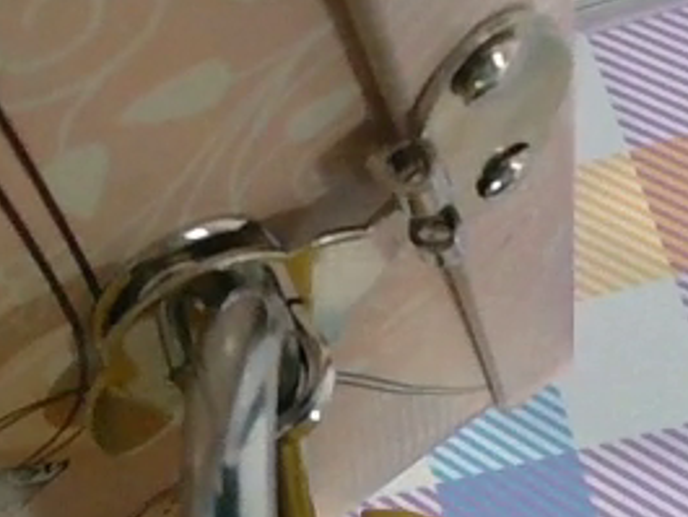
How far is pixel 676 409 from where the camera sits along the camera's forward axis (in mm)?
624

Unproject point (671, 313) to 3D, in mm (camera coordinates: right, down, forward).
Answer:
(201, 33, 641)

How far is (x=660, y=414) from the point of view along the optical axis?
62.5 centimetres

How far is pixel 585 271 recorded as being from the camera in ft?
2.16

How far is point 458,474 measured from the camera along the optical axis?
2.095 ft

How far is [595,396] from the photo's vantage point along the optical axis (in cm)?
63.5

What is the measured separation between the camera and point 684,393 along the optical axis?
0.63 m

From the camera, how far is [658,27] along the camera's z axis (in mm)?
694

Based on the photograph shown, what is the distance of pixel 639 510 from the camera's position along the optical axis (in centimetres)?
61.2

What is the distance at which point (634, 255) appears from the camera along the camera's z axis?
0.66 m
